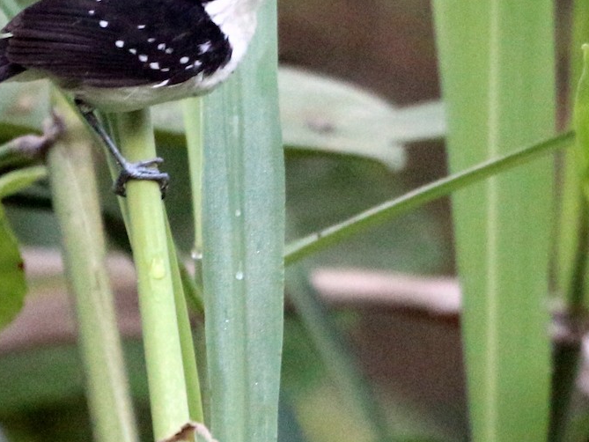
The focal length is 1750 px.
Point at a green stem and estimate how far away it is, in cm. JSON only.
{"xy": [422, 197], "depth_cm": 55.3}
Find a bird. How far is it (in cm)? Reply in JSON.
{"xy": [128, 42], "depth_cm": 66.7}
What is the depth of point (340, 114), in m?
0.718
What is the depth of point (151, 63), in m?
0.656
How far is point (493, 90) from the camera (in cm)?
65.3
